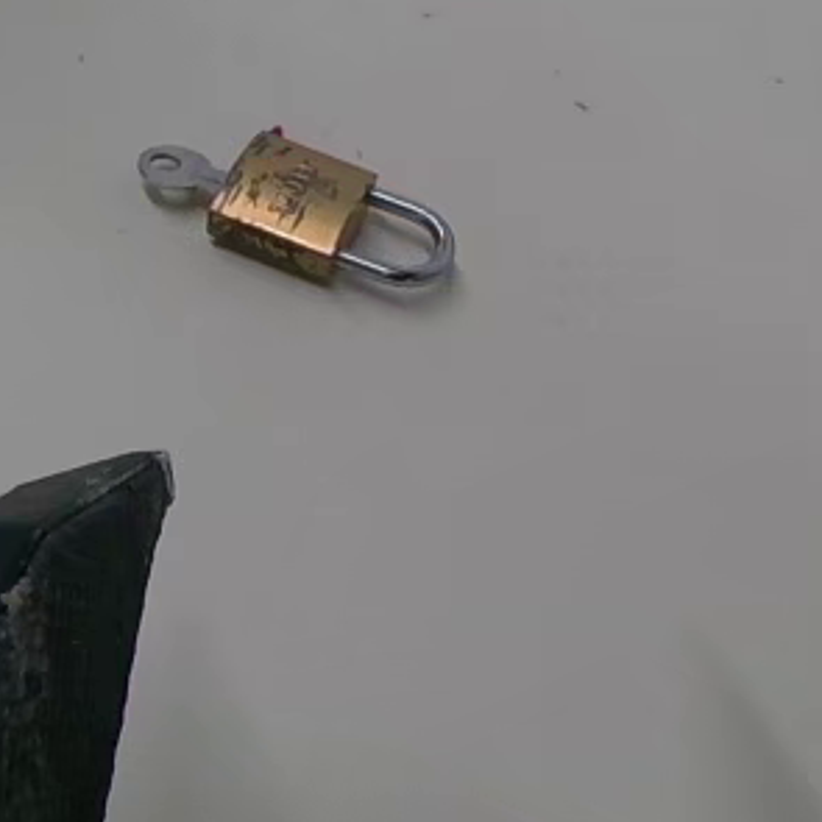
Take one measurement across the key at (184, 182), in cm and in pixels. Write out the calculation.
Physical size: about 1.5 cm
Opposite edges: (138, 159), (213, 196)
Size in pixels = sqrt((213 - 138)^2 + (196 - 159)^2) = 84 px
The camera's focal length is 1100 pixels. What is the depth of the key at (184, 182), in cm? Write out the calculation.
Distance from the camera = focal length * physical size / size in pixels = 1100 * 1.5 / 84 = 19.6 cm
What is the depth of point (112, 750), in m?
0.086
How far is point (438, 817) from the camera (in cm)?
13.7
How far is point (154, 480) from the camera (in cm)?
10.1
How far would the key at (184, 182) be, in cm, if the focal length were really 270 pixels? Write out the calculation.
Distance from the camera = focal length * physical size / size in pixels = 270 * 1.5 / 84 = 4.8 cm
